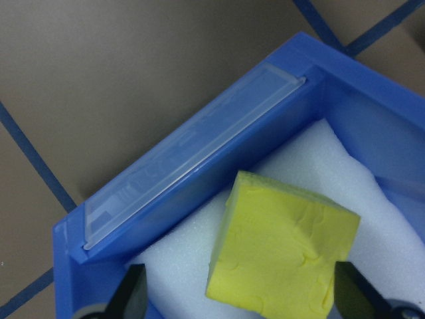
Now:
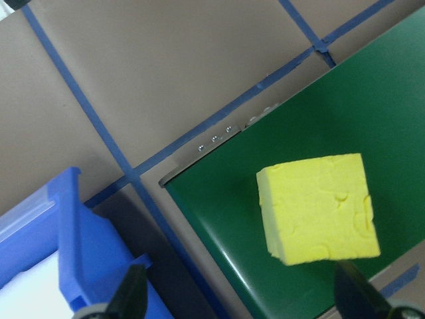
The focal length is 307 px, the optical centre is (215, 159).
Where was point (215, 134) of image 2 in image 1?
out of view
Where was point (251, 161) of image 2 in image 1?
out of view
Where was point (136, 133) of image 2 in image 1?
out of view
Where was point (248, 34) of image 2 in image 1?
out of view
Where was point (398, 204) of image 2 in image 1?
out of view
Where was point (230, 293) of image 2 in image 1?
out of view
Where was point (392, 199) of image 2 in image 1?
out of view
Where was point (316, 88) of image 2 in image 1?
out of view
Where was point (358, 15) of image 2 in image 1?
out of view
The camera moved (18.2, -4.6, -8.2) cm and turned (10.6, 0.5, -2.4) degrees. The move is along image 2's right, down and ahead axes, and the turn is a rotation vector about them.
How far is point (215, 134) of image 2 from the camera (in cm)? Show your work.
In image 1: out of view, so can't triangulate
Depth ≈ 32.0 cm
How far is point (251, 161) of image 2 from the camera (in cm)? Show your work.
In image 1: out of view, so can't triangulate
Depth ≈ 24.2 cm
